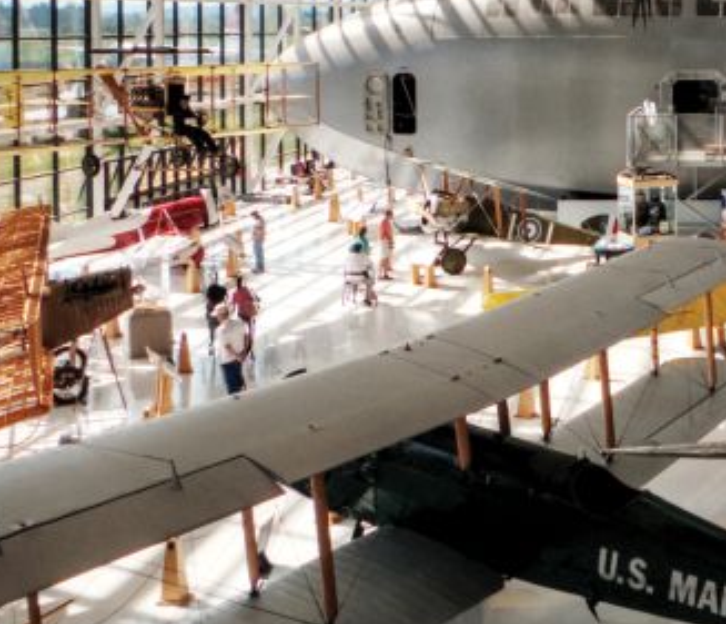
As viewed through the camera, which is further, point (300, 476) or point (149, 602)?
point (149, 602)

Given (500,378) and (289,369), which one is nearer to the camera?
(500,378)

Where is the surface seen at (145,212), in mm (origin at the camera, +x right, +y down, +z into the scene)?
(-4029, -1911, 22714)

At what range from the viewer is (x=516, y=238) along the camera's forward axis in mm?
25671

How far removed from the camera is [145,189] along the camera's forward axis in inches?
1258

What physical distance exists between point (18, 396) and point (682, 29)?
1289 cm

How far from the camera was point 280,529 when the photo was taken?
11.1 metres

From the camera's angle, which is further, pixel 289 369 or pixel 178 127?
pixel 178 127

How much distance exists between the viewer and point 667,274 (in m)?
9.90

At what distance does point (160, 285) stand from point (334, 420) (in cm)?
1647

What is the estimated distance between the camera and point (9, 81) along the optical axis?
21.3m

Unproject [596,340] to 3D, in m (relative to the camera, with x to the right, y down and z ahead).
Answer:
(1.69, 0.21, 8.41)

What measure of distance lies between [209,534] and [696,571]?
509cm

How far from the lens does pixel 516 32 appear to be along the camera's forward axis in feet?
69.2

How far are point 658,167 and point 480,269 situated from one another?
4436mm

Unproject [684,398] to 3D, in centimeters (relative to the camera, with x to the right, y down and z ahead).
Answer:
(293, 80, 1051)

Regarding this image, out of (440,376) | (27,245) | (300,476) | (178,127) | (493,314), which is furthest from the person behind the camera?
(178,127)

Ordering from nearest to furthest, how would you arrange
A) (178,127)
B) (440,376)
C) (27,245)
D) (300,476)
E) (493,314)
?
(300,476)
(440,376)
(493,314)
(27,245)
(178,127)

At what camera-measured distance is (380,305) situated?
20668mm

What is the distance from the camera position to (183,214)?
76.2 feet

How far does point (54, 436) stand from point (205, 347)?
419cm

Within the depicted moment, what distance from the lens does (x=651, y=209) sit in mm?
20602

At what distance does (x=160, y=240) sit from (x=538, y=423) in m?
8.94
